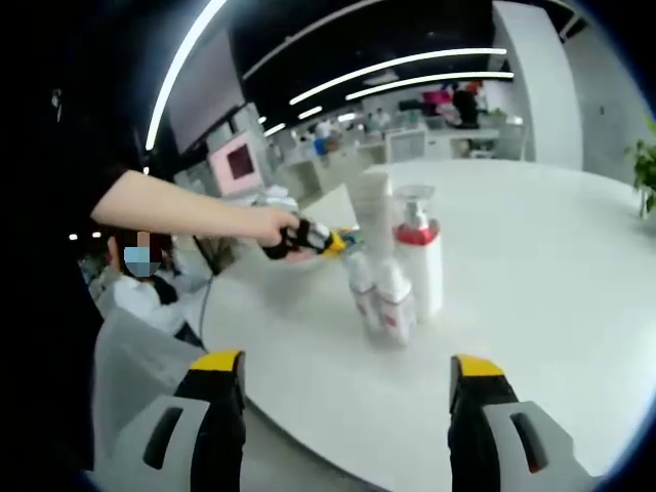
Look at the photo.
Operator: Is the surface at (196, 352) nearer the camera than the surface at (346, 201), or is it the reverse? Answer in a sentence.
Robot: Of the surface at (196, 352) and the surface at (346, 201), the shallower in depth is the surface at (196, 352).
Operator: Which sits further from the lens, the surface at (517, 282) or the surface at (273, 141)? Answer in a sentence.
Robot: Between the surface at (273, 141) and the surface at (517, 282), the one lying at greater depth is the surface at (273, 141).
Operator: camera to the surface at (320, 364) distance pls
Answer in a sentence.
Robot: From the viewpoint of this photo, the surface at (320, 364) is 250 millimeters away.
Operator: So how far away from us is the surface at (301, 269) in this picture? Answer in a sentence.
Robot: The surface at (301, 269) has a depth from the camera of 457 millimeters.
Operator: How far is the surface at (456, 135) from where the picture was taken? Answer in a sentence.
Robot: The scene depth at the surface at (456, 135) is 1822 millimeters.
